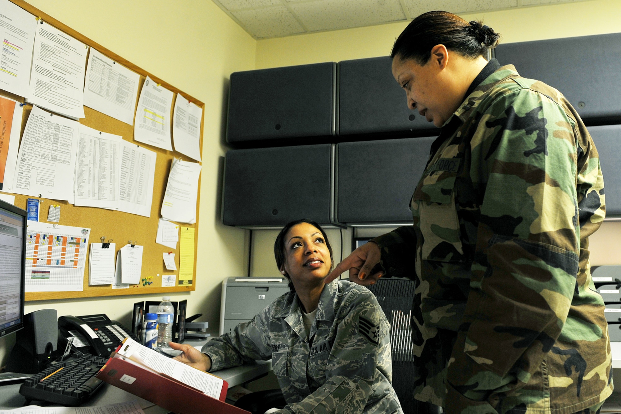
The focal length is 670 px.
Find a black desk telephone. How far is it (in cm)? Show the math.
Pixel: (92, 334)
Edge pixels: (58, 330), (137, 338)
Apparent size = √((137 - 58)² + (338 - 330)²) = 79 px
Physical size ≈ 24.4 cm
Distance = focal length · physical size / apparent size = 670 · 24.4 / 79 = 206.9 cm
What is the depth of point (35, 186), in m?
2.044
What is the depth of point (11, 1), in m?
1.981
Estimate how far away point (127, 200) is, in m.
2.420
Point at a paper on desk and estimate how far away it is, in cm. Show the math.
Pixel: (171, 367)
Edge pixels: (121, 346), (221, 389)
Apparent size = √((221 - 121)² + (389 - 346)²) = 109 px
Physical size ≈ 28.2 cm
Distance = focal length · physical size / apparent size = 670 · 28.2 / 109 = 173.3 cm
